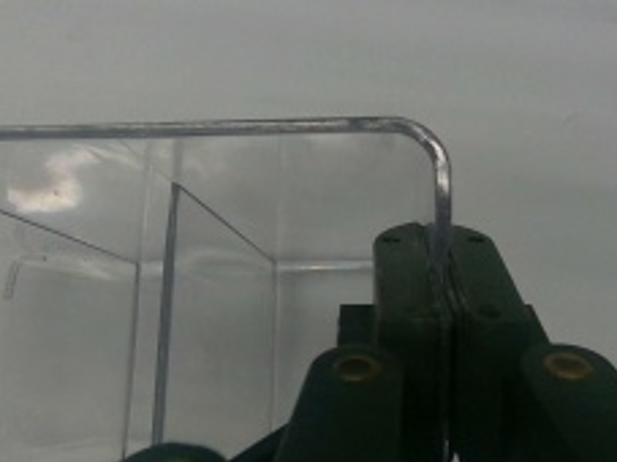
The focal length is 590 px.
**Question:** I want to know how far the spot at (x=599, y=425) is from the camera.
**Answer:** 0.058 metres

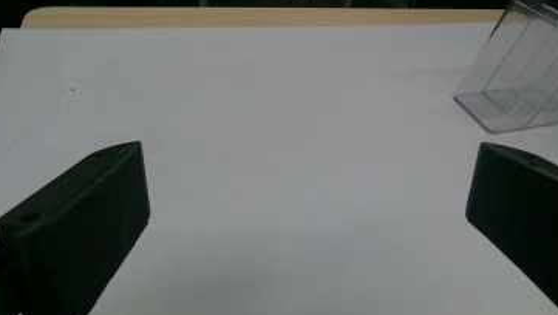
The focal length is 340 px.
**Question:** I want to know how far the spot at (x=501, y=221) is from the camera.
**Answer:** 0.085 metres

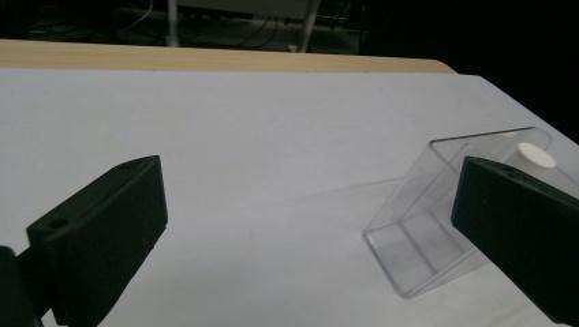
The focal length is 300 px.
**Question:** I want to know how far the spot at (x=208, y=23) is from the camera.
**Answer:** 1.865 metres

